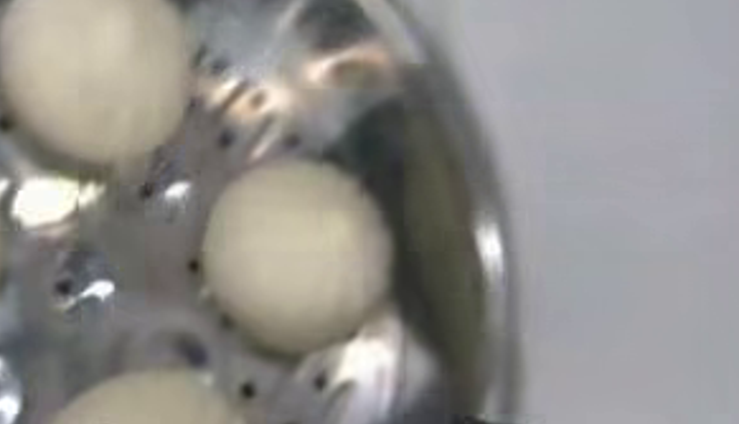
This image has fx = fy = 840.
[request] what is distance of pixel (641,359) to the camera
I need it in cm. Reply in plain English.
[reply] Seen from the camera, pixel (641,359) lies at a depth of 49.2 centimetres.
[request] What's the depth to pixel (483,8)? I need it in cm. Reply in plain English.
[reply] From the viewpoint of this photo, pixel (483,8) is 61.2 centimetres away.
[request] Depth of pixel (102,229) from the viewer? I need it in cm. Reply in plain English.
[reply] Seen from the camera, pixel (102,229) lies at a depth of 30.7 centimetres.
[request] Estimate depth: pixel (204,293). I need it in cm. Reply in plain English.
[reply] From the look of it, pixel (204,293) is 31.9 centimetres from the camera.
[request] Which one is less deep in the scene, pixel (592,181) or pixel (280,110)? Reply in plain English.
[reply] Comparing pixel (592,181) with pixel (280,110), the nearer to the camera is pixel (280,110).
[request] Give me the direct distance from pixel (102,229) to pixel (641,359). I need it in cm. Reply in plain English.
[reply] The distance from pixel (102,229) to pixel (641,359) is 32.1 centimetres.
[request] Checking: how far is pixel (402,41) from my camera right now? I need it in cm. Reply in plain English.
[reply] Seen from the camera, pixel (402,41) lies at a depth of 33.4 centimetres.
